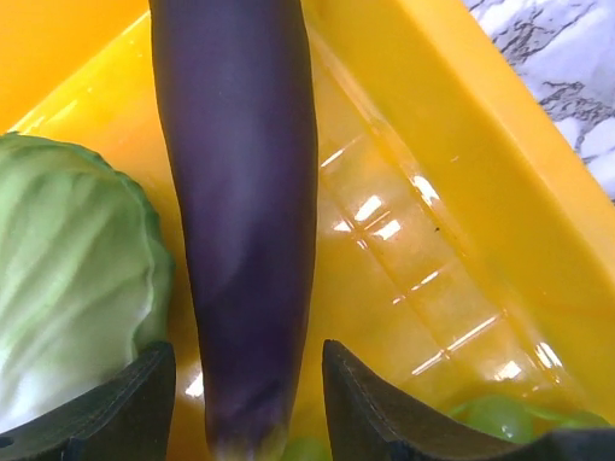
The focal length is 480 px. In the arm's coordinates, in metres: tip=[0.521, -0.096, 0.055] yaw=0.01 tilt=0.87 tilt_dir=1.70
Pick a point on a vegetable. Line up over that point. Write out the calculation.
Vegetable: pixel (232, 65)
Spot straight below the gripper: (246, 353)
Gap right in the picture ≈ 0.002 m
Gap up in the picture ≈ 0.080 m
Picture right, in the arm's axes = (cos(yaw), sin(yaw)) = (cos(0.01), sin(0.01)) = (1.000, 0.010)
Picture up, in the arm's axes = (-sin(yaw), cos(yaw)) = (-0.010, 1.000)
Move = gap right × picture right + gap up × picture up = 0.002 × (1.000, 0.010) + 0.080 × (-0.010, 1.000) = (0.001, 0.080) m
Goal = tip + move = (0.521, -0.096) + (0.001, 0.080) = (0.522, -0.016) m
Distance to move = √(0.001² + 0.080²) = 0.080 m
Lined up before moving (within 0.02 m)? 0.080 ≥ 0.02, so no
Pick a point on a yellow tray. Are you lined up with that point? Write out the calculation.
Yellow tray: pixel (481, 267)
Spot straight below the gripper: (246, 353)
Gap right in the picture ≈ 0.079 m
Gap up in the picture ≈ 0.026 m
Picture right, in the arm's axes = (cos(yaw), sin(yaw)) = (cos(0.01), sin(0.01)) = (1.000, 0.010)
Picture up, in the arm's axes = (-sin(yaw), cos(yaw)) = (-0.010, 1.000)
Move = gap right × picture right + gap up × picture up = 0.079 × (1.000, 0.010) + 0.026 × (-0.010, 1.000) = (0.079, 0.027) m
Goal = tip + move = (0.521, -0.096) + (0.079, 0.027) = (0.600, -0.069) m
Distance to move = √(0.079² + 0.027²) = 0.083 m
Lined up (within 0.02 m)? 0.083 ≥ 0.02, so no
